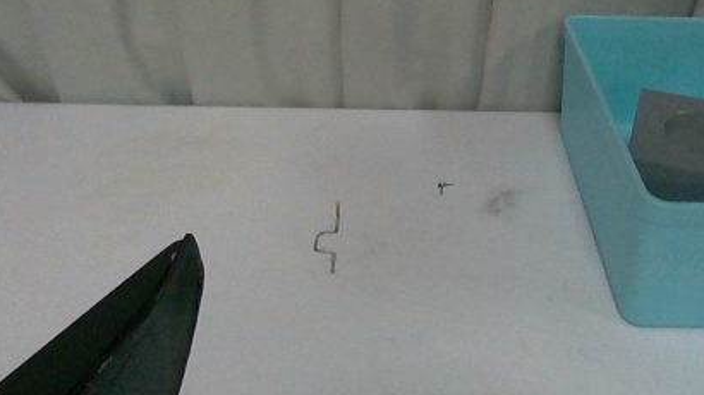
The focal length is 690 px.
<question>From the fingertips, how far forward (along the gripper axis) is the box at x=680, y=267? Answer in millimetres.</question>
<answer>200</answer>
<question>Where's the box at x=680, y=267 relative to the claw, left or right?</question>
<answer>right</answer>
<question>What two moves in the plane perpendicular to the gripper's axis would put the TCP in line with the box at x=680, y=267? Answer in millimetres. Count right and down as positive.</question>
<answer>142, 195</answer>
